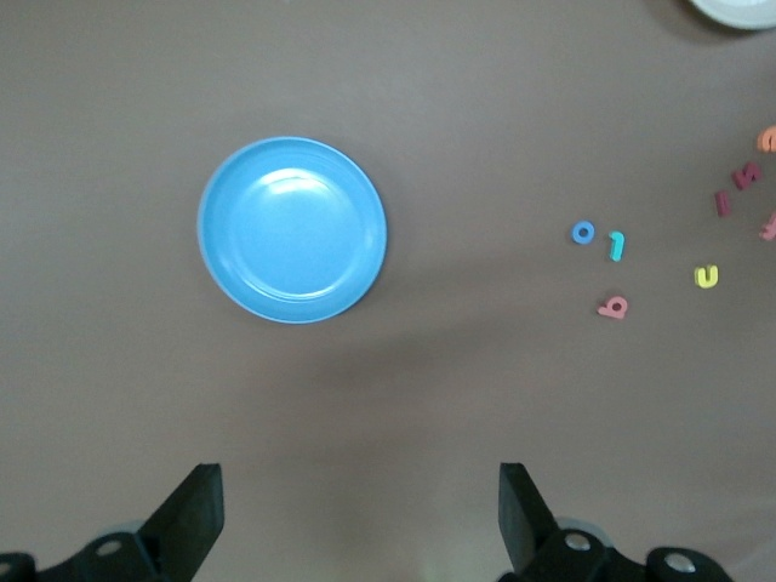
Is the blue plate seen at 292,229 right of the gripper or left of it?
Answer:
Left.
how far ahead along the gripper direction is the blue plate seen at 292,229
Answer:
About 0.362 metres.
